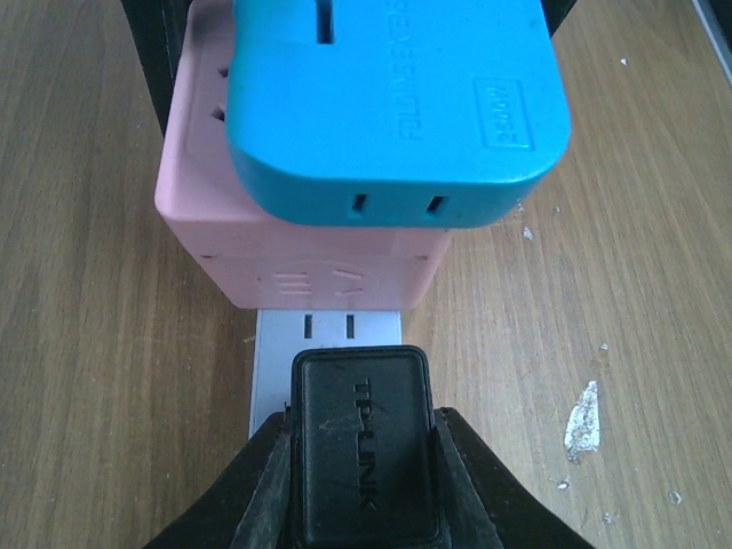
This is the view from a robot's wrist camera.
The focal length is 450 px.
Operator: To keep the blue plug from colliding with the pink block at (x=270, y=263), which sideways direction in the image should it not be moved, right or left?
Robot: left
Operator: Which piece, left or right, would the blue plug land in if the picture were sliced top to bottom at a point between the pink block at (x=270, y=263) and the blue plug?
Robot: right
Operator: Suppose one were moved onto the camera's line of sight to the other, both keeping their distances. Which of the white power strip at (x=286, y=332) or the blue plug would be blocked?
Robot: the white power strip
